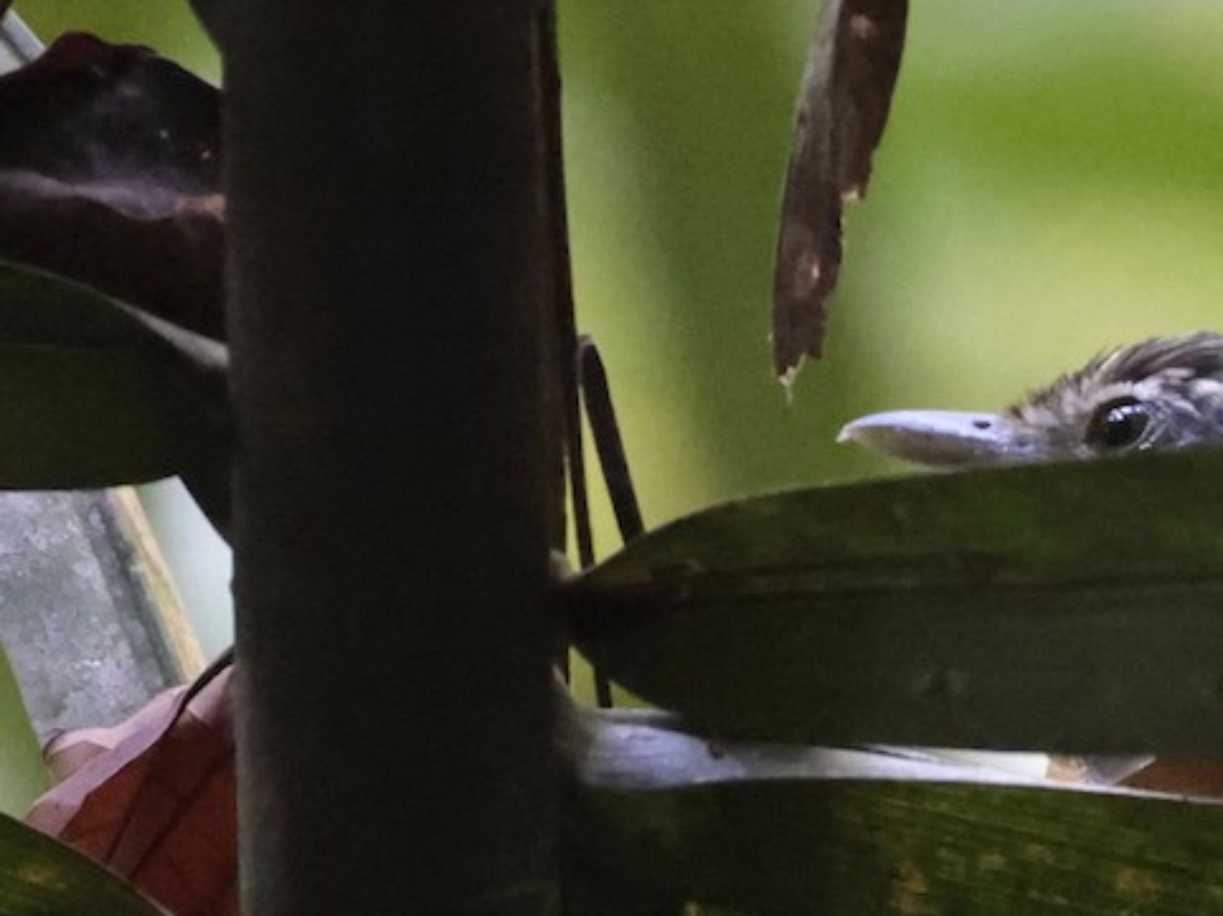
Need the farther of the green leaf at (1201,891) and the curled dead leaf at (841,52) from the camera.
the curled dead leaf

